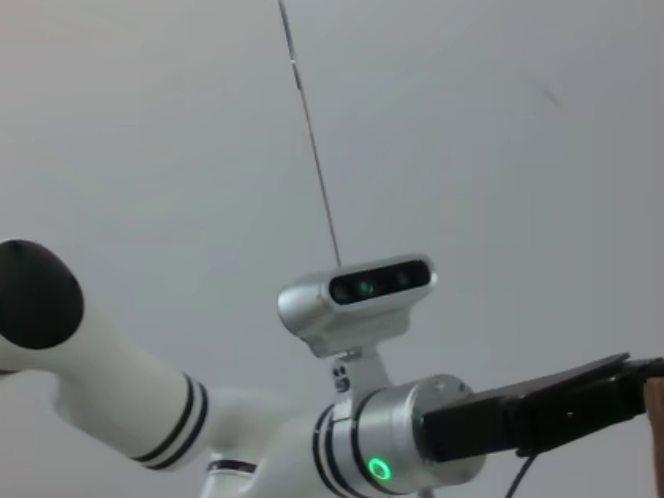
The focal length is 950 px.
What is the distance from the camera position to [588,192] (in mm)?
928

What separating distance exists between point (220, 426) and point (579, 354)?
0.45m

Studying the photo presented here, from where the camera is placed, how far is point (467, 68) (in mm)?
923

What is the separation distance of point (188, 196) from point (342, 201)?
0.14 meters

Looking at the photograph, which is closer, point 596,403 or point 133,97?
point 596,403

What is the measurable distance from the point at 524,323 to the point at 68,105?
1.543 feet

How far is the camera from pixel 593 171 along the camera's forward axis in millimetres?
929

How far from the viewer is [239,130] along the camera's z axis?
89.5 centimetres

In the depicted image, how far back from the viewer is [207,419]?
58.6 cm

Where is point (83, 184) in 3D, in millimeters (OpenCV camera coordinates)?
(-226, -59, 876)

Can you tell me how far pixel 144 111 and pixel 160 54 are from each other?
0.183 feet

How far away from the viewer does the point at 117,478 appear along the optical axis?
2.828ft

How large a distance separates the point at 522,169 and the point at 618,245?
0.393 feet

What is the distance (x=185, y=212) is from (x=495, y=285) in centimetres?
30.1

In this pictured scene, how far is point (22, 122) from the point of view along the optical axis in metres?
0.87

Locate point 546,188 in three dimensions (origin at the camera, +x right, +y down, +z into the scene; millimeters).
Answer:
(208, -58, 924)

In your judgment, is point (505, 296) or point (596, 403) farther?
point (505, 296)

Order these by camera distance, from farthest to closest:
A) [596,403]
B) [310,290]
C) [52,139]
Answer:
[52,139] → [310,290] → [596,403]

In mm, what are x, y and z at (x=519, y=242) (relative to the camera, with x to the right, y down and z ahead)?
(181, -6, 918)

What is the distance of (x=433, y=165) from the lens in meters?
0.91

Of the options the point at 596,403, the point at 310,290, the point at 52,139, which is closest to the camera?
the point at 596,403

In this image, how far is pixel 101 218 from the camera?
34.49 inches
